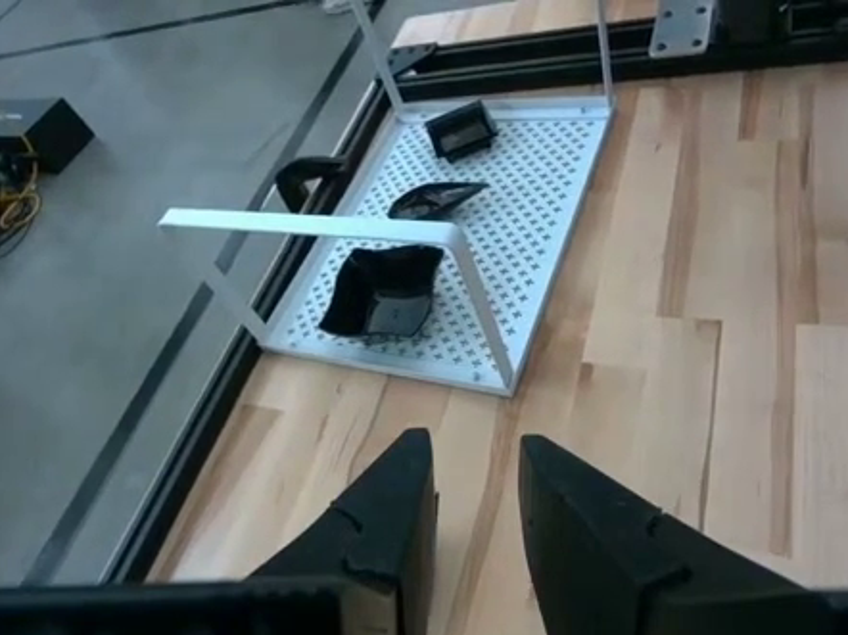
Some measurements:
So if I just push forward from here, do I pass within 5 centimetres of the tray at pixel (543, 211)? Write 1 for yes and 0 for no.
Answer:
0
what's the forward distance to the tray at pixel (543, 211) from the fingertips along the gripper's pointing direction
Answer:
About 43.5 centimetres, forward only.
